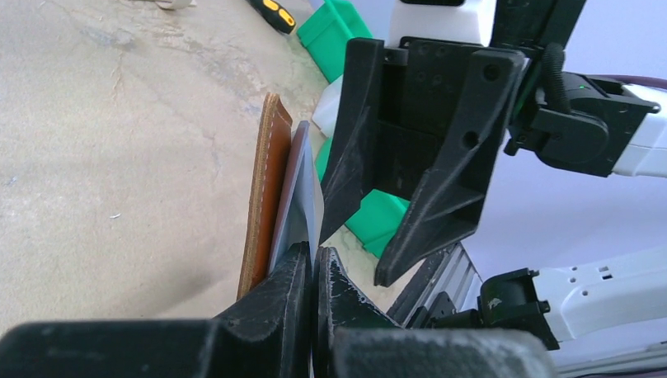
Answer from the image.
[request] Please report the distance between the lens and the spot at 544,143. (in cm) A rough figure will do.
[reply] 25 centimetres or so.
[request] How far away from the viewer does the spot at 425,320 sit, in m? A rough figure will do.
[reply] Maybe 0.48 metres.
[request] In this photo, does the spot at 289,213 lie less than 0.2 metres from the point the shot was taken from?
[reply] yes
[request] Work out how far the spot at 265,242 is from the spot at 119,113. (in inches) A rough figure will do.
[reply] ~9 inches
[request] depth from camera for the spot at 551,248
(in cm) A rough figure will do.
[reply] Roughly 65 centimetres.
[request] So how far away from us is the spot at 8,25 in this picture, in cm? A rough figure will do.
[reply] The depth is 24 centimetres.
